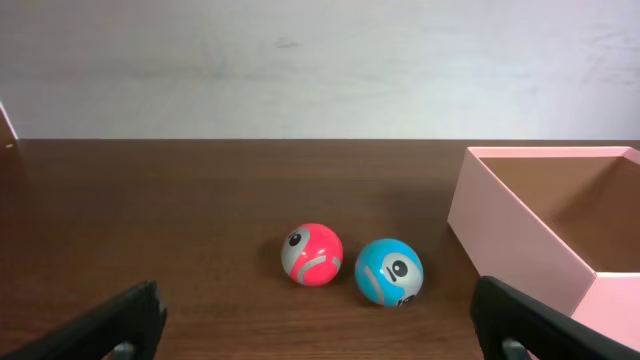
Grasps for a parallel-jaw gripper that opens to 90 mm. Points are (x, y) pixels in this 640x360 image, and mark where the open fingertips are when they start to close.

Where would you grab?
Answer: [[350, 255], [436, 291]]

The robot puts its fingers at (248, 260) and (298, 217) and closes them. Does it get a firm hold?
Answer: No

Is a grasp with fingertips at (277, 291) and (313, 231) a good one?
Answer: Yes

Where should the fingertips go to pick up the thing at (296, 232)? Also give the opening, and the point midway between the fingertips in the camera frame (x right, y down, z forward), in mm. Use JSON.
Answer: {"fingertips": [[276, 263], [347, 257]], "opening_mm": 67, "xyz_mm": [-9, 75, 304]}

